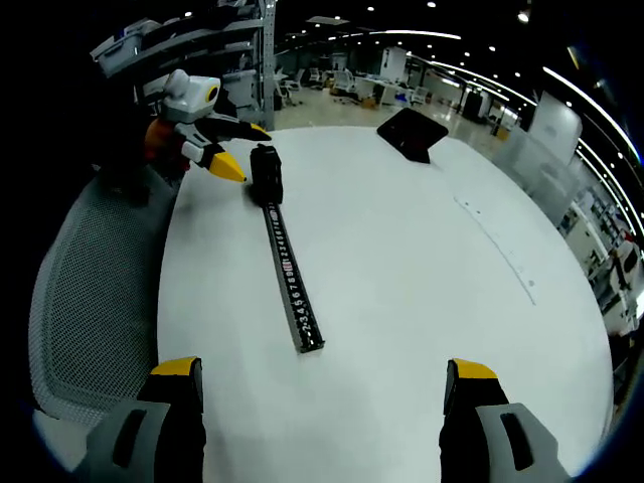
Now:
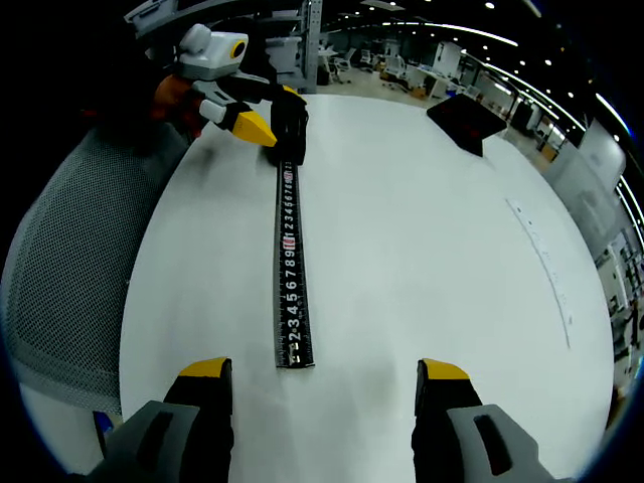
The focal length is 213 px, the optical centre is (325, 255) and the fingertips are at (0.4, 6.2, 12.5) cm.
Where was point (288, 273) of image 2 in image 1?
[292, 287]
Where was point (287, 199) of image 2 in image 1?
[277, 234]
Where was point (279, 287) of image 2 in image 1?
[288, 297]
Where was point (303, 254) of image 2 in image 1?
[299, 272]
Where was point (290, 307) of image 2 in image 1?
[298, 309]
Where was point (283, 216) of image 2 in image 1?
[278, 247]
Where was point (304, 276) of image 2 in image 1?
[304, 287]
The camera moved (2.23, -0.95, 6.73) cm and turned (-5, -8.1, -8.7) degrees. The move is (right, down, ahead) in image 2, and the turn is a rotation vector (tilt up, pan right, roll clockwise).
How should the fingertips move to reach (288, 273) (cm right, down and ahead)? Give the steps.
Match in image 1: (292, 287)
Lens distortion: small
Corrected for the turn = (292, 287) rotated by (5, 8.1, 8.7) degrees = (319, 265)
Shift in x = 319 − 288 = 31 px
Pixels from centre = 319 − 325 = -6 px
Depth = (focal length × move right − pixels from centre × move ahead) ÷ shift = (213 × 2.23 − (-6) × 6.73) ÷ 31 = (474.99 − (-40.38)) ÷ 31 = 515.37 ÷ 31 = 16.6 cm
Right of the camera = (x − centre x) × depth ÷ focal length = (288 − 325) × 16.6 ÷ 213 = -2.9 cm
Down from the camera = (y − centre y) × depth ÷ focal length = (273 − 255) × 16.6 ÷ 213 = 1.4 cm
Offset = (right, down, depth) − fingertips = (-2.9, 1.4, 16.6) − (0.4, 6.2, 12.5) = (-3.3, -4.8, 4.1) cm
Would closing now pinch that exact spot? no
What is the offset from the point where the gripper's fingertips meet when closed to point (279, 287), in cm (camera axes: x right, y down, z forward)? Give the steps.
Match in image 1: (288, 297)
Lens distortion: small
Corrected for the turn = (288, 297) rotated by (5, 8.1, 8.7) degrees = (314, 274)
Shift in x = 314 − 279 = 35 px
Pixels from centre = 314 − 325 = -11 px
Depth = (focal length × move right − pixels from centre × move ahead) ÷ shift = (213 × 2.23 − (-11) × 6.73) ÷ 35 = (474.99 − (-74.03)) ÷ 35 = 549.02 ÷ 35 = 15.7 cm
Right of the camera = (x − centre x) × depth ÷ focal length = (279 − 325) × 15.7 ÷ 213 = -3.4 cm
Down from the camera = (y − centre y) × depth ÷ focal length = (287 − 255) × 15.7 ÷ 213 = 2.4 cm
Offset = (right, down, depth) − fingertips = (-3.4, 2.4, 15.7) − (0.4, 6.2, 12.5) = (-3.8, -3.8, 3.2) cm
Would closing now pinch that exact spot? no
